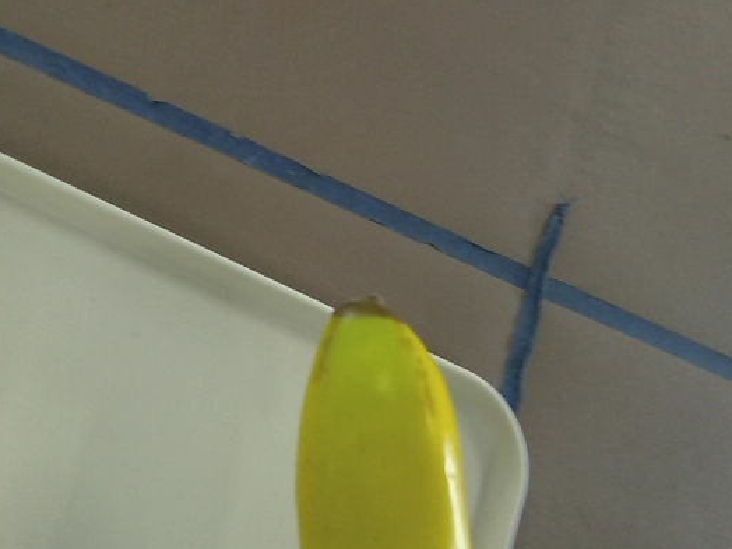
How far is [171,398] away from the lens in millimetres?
219

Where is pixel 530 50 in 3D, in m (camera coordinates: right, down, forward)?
(0.074, -0.101, 0.295)

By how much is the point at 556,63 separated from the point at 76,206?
0.215 meters

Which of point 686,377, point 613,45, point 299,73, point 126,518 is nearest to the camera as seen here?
point 126,518

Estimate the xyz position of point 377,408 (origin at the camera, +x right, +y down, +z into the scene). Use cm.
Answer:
(0.2, 2.7, 13.1)

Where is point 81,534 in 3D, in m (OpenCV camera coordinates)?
(-0.090, 0.082, 0.203)

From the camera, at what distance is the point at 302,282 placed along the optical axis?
243 mm

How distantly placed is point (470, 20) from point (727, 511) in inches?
9.37

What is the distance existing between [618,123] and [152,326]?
0.223m

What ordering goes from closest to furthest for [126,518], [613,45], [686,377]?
[126,518] → [686,377] → [613,45]

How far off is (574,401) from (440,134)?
0.123 m

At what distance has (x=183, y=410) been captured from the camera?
0.720 ft

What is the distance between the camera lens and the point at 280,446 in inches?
8.92

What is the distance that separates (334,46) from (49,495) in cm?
19.6

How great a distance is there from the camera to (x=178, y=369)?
0.727 feet

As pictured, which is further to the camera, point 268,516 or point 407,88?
point 407,88

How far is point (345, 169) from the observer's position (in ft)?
0.844

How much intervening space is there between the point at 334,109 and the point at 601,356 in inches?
5.94

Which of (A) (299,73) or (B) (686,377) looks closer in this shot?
(A) (299,73)

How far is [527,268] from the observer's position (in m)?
0.273

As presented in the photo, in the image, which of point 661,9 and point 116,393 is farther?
point 661,9

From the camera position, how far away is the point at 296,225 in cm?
24.7

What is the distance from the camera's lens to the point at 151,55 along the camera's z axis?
24.2 cm
